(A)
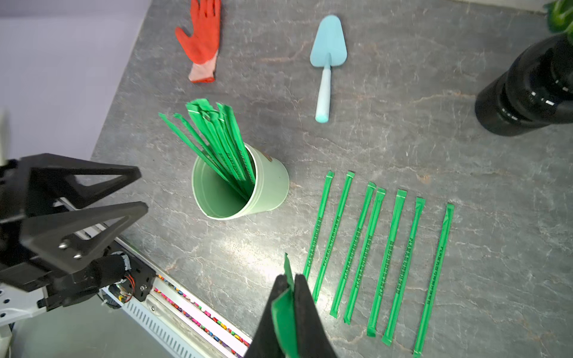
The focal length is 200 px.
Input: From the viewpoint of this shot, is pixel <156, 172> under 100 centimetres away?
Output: yes
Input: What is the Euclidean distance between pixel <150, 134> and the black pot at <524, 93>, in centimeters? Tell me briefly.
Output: Around 70.9 centimetres, point to point.
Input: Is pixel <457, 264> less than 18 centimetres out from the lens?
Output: no
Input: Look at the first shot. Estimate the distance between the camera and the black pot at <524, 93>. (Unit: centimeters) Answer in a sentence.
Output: The black pot at <524, 93> sits about 25.1 centimetres away.
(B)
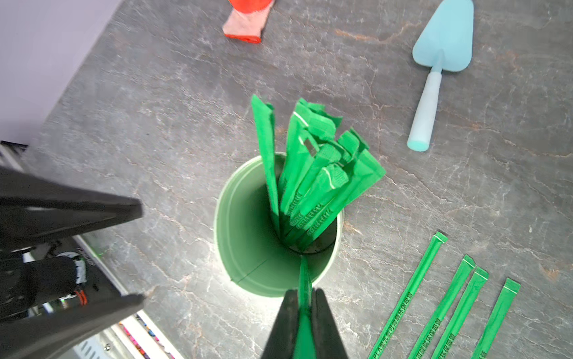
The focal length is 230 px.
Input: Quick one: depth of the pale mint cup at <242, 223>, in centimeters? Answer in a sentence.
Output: It's 21.7 centimetres away.
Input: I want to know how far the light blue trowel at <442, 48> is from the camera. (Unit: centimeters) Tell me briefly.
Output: About 29.2 centimetres from the camera.
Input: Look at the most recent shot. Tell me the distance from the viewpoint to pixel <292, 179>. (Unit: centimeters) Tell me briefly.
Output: 16.2 centimetres or so.
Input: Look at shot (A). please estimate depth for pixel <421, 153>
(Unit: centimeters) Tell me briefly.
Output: 35.6 centimetres, roughly.
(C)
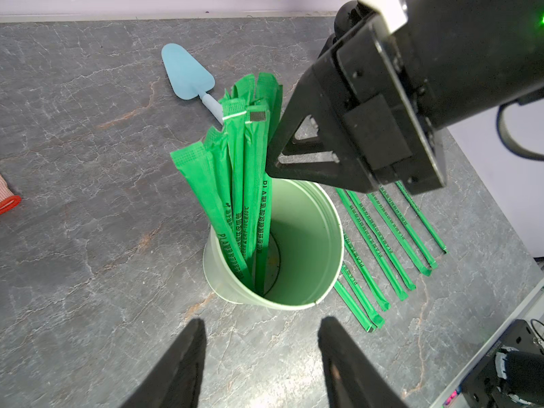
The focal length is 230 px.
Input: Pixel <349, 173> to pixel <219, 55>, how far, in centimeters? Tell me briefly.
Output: roughly 40.6 centimetres
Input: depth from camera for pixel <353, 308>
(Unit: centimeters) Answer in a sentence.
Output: I'd estimate 34.1 centimetres.
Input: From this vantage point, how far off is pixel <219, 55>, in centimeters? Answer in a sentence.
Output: The depth is 41.8 centimetres.
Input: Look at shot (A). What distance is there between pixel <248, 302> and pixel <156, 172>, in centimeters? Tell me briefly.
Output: Roughly 36.4 centimetres.
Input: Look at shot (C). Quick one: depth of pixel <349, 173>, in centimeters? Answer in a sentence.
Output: It's roughly 12.5 centimetres from the lens.
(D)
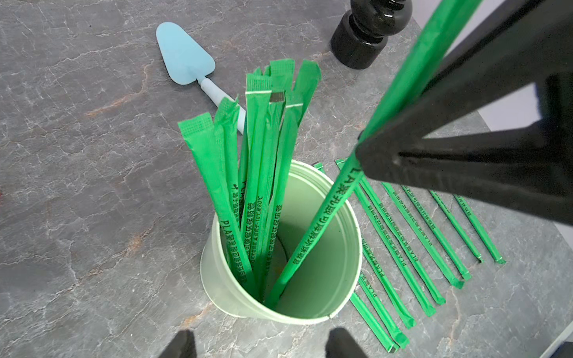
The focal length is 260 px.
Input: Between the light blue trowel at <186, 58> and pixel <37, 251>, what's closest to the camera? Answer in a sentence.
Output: It looks like pixel <37, 251> is nearer.
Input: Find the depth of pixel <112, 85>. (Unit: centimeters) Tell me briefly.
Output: Close to 33.8 centimetres.
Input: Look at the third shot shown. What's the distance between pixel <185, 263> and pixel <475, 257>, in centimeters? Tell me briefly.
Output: About 52.2 centimetres, straight-line.
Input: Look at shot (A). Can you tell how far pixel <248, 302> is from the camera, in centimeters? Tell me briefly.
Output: 40.9 centimetres.
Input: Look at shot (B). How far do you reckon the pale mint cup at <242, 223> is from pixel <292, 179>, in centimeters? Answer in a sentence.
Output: I get 8.1 centimetres.
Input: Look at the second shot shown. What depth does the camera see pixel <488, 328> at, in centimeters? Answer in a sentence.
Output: It's about 25.9 centimetres away.
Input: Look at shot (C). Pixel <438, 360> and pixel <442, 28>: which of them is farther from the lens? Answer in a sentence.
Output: The more distant is pixel <438, 360>.
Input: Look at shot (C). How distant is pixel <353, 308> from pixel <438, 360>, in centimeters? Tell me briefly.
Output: Somewhere around 15.4 centimetres.
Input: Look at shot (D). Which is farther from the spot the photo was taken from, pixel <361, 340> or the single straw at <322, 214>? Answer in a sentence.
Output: Pixel <361, 340> is farther.
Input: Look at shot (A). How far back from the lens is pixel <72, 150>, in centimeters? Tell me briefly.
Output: 55.7 centimetres, roughly.
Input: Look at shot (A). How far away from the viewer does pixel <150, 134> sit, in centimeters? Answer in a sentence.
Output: Its depth is about 52.2 centimetres.
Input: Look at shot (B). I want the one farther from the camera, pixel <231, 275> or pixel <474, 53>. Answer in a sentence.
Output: The more distant is pixel <474, 53>.
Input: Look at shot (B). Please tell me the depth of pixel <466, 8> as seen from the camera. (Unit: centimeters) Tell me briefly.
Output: Roughly 27.9 centimetres.
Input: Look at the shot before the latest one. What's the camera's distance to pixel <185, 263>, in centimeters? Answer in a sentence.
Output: I'd say 28.7 centimetres.
